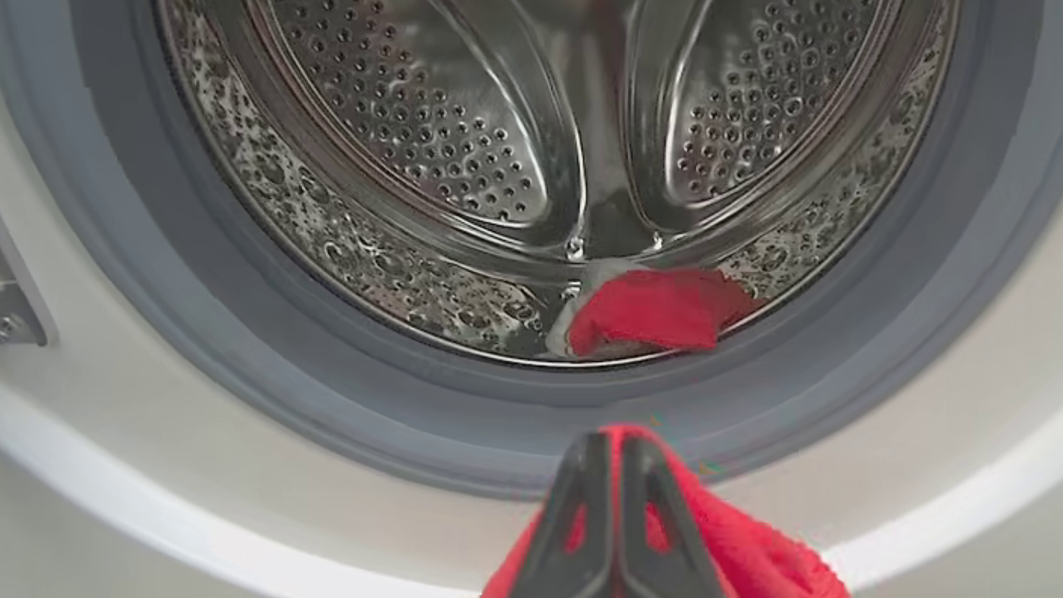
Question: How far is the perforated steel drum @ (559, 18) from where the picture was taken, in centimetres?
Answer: 49.2

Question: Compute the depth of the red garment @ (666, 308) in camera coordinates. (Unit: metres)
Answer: 0.316

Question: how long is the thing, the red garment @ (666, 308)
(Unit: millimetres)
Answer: 79

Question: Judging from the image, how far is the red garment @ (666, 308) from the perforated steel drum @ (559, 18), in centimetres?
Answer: 28.5

